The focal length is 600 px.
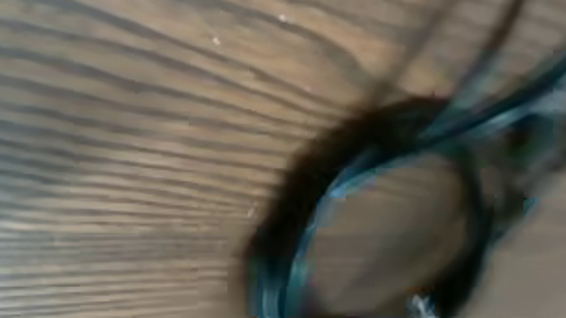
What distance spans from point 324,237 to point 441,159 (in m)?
0.058

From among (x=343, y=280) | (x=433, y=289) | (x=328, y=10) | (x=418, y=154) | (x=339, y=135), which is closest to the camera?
(x=328, y=10)

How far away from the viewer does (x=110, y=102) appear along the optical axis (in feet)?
0.429

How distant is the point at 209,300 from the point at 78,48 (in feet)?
0.363

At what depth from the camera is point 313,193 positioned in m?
0.198

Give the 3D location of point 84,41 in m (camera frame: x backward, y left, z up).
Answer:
(-0.118, 0.041, 0.024)

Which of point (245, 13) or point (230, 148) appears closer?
point (245, 13)

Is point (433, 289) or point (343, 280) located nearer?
point (343, 280)

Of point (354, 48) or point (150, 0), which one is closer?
point (150, 0)

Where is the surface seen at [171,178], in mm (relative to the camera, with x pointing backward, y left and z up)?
(-157, 30, -5)

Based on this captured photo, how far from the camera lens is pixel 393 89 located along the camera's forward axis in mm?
197

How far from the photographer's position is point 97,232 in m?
0.151

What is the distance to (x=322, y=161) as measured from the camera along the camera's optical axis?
0.643 feet

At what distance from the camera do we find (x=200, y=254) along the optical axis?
0.603 feet

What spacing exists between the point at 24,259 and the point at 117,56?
0.186 feet

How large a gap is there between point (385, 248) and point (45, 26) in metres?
0.186

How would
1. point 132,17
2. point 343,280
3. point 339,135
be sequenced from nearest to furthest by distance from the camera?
point 132,17, point 339,135, point 343,280

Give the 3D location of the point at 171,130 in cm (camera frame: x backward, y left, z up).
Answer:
(-14.7, 2.8, 0.7)

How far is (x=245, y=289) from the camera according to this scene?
212mm

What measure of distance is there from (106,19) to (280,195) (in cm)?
9.1

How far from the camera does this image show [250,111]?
0.529ft

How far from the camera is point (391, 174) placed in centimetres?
22.8

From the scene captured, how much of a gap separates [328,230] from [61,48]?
0.132 metres
